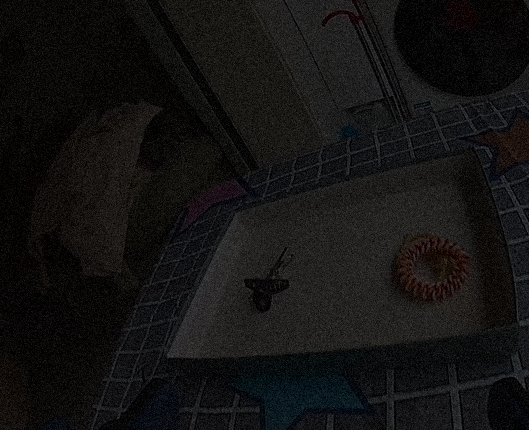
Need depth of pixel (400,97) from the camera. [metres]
1.21

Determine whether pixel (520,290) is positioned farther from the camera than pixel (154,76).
no

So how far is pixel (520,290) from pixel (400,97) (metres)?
1.14

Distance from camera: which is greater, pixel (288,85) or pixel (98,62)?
pixel (98,62)

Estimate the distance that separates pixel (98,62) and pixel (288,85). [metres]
1.64

